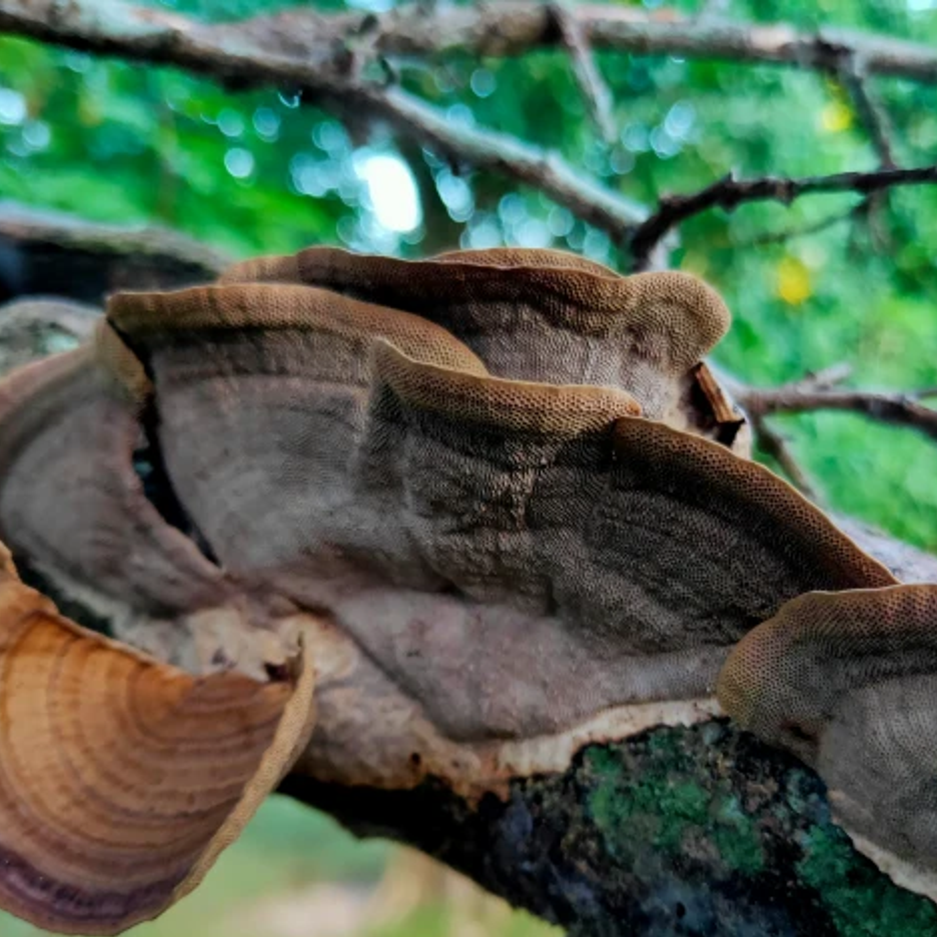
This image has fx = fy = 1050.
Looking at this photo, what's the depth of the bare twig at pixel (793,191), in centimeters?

15.1cm

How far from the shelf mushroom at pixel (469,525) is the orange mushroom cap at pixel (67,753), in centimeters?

5.9cm

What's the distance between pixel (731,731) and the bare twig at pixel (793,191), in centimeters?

8.6cm

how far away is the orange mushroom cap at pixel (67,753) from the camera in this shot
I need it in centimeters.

12.6cm

